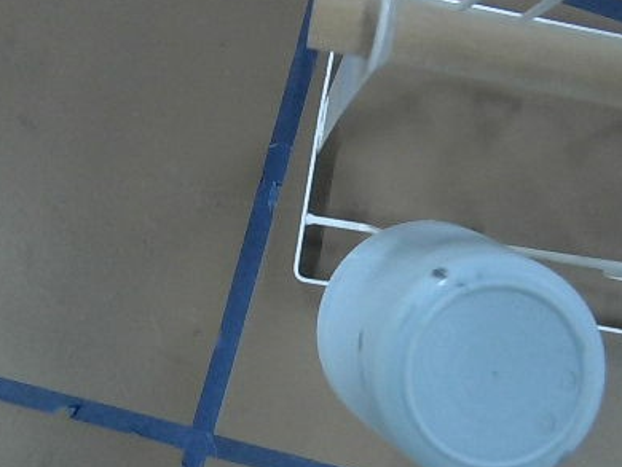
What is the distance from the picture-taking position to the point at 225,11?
33.0 centimetres

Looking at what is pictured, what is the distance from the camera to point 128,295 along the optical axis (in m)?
0.33

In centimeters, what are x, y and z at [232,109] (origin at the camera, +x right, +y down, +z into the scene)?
(-3.5, -5.4, 32.9)

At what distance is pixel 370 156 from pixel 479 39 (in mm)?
175

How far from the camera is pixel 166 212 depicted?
32.8 centimetres

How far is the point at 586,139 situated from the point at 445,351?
0.20 meters

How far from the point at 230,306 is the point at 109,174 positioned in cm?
7.8

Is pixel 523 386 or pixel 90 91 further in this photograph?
pixel 90 91

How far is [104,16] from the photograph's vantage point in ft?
1.07

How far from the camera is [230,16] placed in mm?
330

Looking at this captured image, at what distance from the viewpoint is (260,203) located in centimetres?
32.9

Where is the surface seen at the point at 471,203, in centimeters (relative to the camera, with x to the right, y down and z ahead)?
(7.2, -1.4, 33.3)

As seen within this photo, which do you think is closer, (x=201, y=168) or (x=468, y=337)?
(x=468, y=337)

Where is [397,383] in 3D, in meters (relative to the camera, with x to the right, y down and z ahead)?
(0.020, 0.035, 0.173)

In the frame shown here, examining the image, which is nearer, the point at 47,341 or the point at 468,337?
the point at 468,337

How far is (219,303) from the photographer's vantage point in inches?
12.92

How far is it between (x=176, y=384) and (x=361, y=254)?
13.2cm

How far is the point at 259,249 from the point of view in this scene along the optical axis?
1.080ft

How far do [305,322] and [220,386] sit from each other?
0.154 feet

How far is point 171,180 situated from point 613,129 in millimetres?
200

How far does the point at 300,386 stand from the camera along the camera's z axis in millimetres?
329
